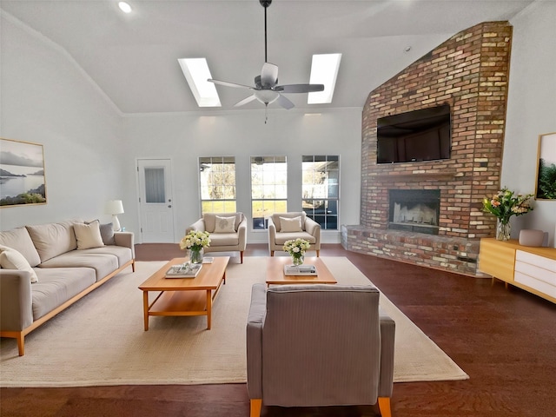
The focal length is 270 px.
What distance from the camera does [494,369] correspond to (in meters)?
2.13

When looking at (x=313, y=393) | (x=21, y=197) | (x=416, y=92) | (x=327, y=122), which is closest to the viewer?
(x=313, y=393)

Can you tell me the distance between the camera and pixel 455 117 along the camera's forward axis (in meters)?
4.32

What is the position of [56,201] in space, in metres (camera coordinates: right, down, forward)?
(-3.57, -0.12, 4.37)

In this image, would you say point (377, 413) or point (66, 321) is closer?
point (377, 413)

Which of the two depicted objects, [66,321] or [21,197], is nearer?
[66,321]

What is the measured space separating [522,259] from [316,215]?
383cm

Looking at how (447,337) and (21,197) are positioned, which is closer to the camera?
(447,337)

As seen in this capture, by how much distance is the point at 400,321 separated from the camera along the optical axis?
284cm

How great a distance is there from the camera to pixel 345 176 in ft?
20.9

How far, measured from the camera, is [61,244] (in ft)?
12.4

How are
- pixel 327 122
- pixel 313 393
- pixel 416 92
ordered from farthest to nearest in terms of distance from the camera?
1. pixel 327 122
2. pixel 416 92
3. pixel 313 393

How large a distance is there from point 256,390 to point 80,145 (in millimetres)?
5258

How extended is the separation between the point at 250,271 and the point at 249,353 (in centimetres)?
286

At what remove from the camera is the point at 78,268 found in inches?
128

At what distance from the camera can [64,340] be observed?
2.52 m

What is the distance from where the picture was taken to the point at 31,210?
12.8ft

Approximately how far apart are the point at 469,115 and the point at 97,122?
6.67 meters

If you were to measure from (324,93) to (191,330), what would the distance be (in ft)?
17.4

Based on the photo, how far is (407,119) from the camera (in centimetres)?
493

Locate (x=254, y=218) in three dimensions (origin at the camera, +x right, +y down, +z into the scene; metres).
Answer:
(-0.56, 0.24, 6.59)

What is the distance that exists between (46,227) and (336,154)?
546 centimetres

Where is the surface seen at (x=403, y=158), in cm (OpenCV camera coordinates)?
(233, -93, 503)
